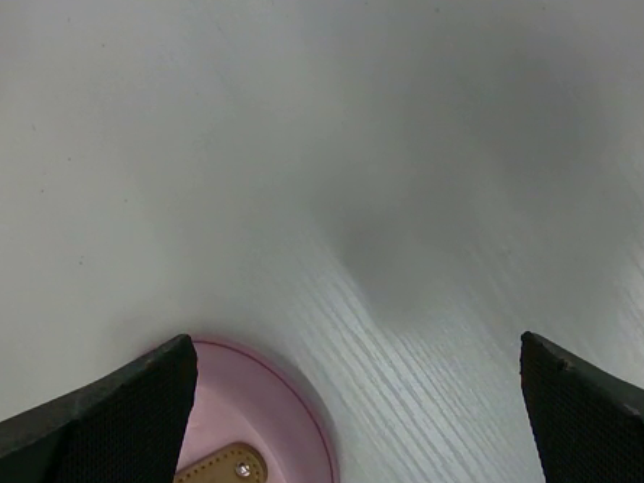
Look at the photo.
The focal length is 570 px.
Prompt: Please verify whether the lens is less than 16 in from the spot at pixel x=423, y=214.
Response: yes

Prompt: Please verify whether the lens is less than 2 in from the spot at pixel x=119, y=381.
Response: no

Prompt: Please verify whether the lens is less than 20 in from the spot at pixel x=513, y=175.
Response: yes

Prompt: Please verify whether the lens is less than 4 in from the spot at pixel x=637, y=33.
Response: no

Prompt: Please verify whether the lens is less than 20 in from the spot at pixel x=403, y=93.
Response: yes

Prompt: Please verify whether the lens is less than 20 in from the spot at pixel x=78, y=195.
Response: yes

